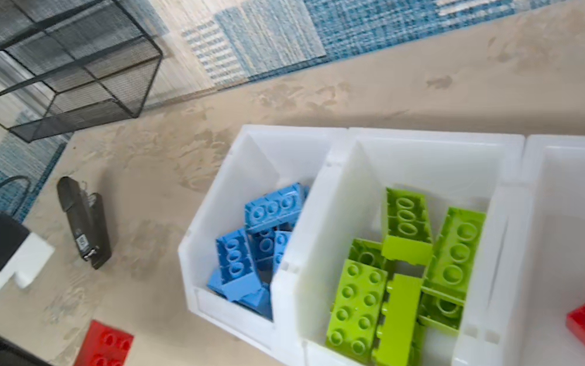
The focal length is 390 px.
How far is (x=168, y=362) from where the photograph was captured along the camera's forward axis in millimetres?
395

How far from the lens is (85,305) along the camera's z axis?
0.493m

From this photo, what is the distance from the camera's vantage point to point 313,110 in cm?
49.9

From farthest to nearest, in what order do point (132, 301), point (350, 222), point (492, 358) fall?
1. point (132, 301)
2. point (350, 222)
3. point (492, 358)

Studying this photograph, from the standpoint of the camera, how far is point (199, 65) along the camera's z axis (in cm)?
62.2

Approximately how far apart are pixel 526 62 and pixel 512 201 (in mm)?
202

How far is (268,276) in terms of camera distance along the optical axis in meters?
0.392

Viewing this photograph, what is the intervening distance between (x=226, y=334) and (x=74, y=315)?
251 mm

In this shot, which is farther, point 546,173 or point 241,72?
point 241,72

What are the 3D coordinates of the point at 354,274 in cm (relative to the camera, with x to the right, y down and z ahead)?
(4.4, 6.5, 31.7)

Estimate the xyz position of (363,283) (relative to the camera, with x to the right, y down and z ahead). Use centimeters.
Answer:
(5.0, 7.1, 31.8)

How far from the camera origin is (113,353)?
0.282 metres

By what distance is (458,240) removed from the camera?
1.017 feet

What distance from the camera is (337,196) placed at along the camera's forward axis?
1.067 feet

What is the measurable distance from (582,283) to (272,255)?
0.223m

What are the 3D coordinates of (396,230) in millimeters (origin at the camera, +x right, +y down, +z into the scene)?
(78, 34, 334)

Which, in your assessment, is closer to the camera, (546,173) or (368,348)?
(546,173)

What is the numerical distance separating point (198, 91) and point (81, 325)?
0.391 m

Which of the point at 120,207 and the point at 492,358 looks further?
the point at 120,207

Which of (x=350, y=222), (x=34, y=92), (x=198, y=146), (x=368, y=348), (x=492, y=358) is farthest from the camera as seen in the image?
(x=34, y=92)

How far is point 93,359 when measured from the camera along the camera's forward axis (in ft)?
0.893

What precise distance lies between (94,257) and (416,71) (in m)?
0.465

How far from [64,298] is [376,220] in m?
0.440
